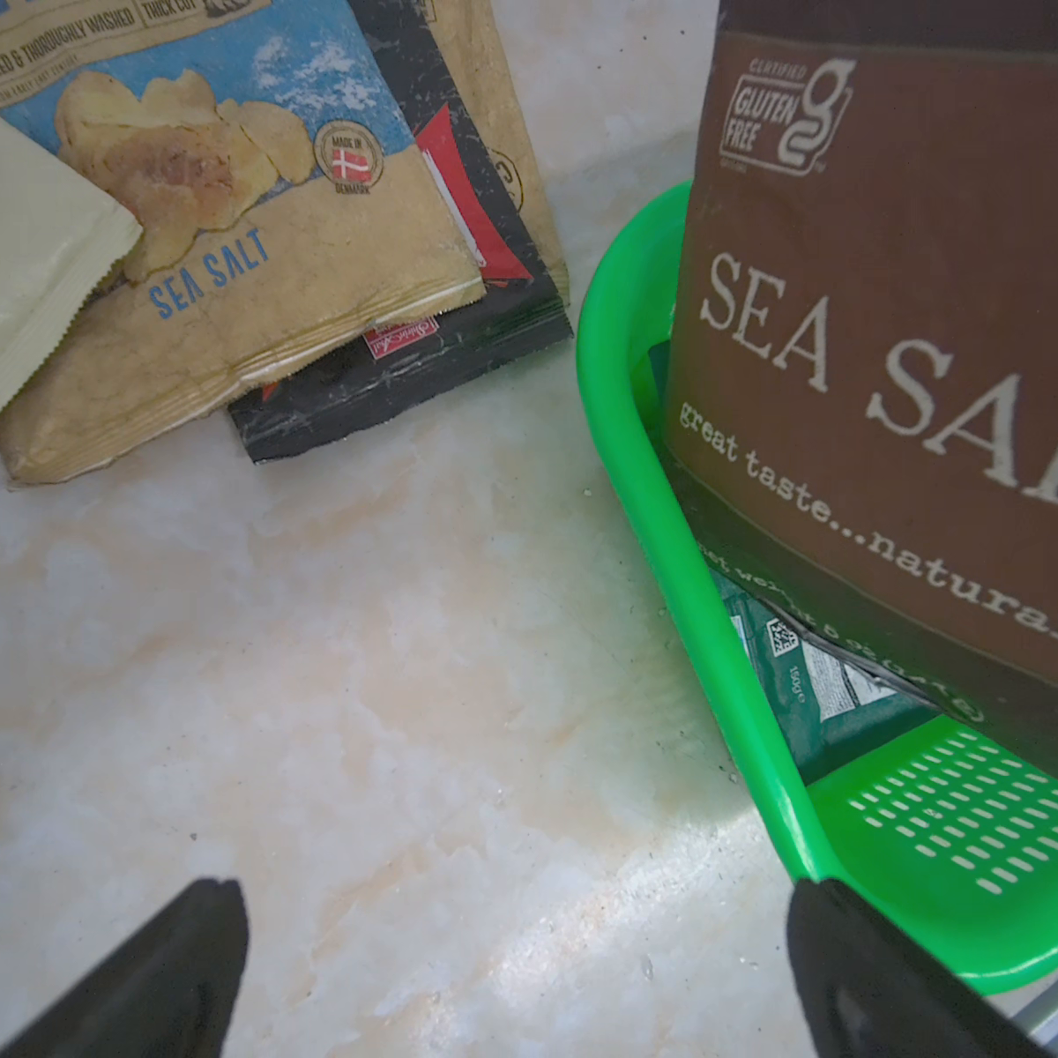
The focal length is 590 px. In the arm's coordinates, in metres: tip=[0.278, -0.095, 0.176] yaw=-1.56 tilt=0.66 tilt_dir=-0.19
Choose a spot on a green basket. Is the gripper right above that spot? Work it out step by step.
Green basket: pixel (981, 853)
Going straight down, the gripper lands at: (441, 752)
Offset right in the image ≈ 0.192 m
Offset up in the image ≈ -0.030 m
Image right, in the arm's axes = (cos(yaw), sin(yaw)) = (cos(-1.56), sin(-1.56)) = (0.011, -1.000)
Image up, in the arm's axes = (-sin(yaw), cos(yaw)) = (1.000, 0.011)
Move = offset right × image right + offset up × image up = 0.192 × (0.011, -1.000) + (-0.030) × (1.000, 0.011) = (-0.028, -0.192) m
Target = tip + move = (0.278, -0.095) + (-0.028, -0.192) = (0.250, -0.287) m
Distance to move = √((-0.028)² + (-0.192)²) = 0.194 m
Lined up (within 0.02 m)? 0.194 ≥ 0.02, so no
